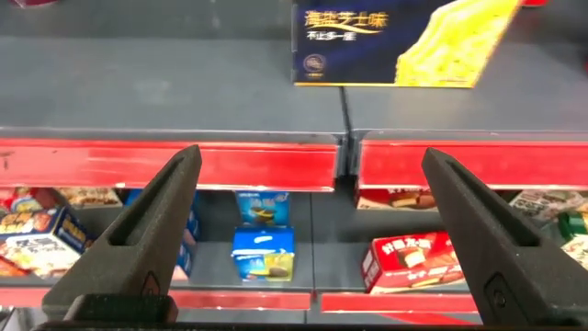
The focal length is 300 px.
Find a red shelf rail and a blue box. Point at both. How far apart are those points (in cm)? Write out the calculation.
Red shelf rail: pixel (41, 162), depth ~ 23.6 cm
Blue box: pixel (262, 254), depth ~ 46.5 cm
Difference across the image ~ 21.0 cm
Depth difference = 46.5 - 23.6 = 22.9 cm
Total distance = sqrt(difference across the image**2 + depth difference**2) = sqrt(21.0**2 + 22.9**2) = 31.1 cm
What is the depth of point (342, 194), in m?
0.665
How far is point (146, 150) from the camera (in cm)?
23.1
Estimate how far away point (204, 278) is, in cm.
55.2
